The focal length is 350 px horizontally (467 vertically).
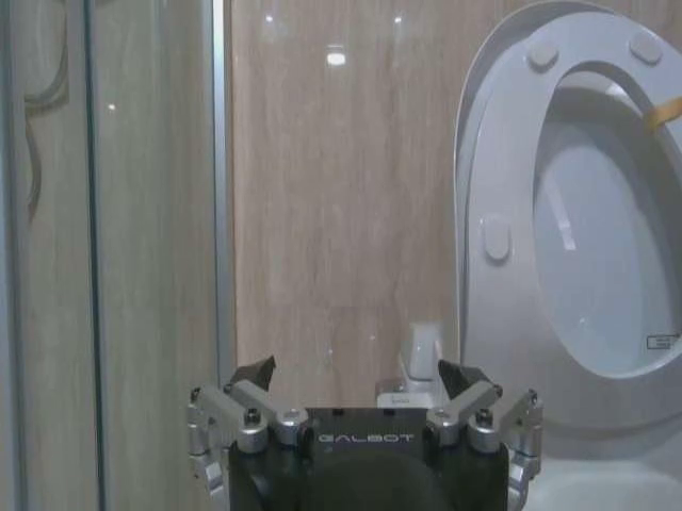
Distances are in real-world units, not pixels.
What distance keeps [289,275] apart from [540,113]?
50.4cm

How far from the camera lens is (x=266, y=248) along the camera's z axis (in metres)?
0.741

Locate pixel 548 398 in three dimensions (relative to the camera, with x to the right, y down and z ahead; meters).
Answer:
(0.239, 0.117, 0.403)

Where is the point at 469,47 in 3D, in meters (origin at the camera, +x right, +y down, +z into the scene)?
(0.275, -0.361, 0.754)

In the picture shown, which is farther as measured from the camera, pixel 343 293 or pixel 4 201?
pixel 343 293

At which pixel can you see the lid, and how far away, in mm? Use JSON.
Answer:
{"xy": [500, 192], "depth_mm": 417}

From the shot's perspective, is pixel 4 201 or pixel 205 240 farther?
pixel 205 240

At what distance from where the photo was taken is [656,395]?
16.19 inches

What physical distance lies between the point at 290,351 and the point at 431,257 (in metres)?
0.336

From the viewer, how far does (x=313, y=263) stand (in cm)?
74.1

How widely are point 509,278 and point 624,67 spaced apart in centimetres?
27.7

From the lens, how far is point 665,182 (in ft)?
1.477

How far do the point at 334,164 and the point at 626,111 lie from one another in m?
0.495

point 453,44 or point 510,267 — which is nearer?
point 510,267

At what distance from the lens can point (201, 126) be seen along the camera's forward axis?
68.7 centimetres

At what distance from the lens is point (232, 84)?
74.7 cm

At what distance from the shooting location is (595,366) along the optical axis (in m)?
0.434

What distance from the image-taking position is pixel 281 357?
737mm
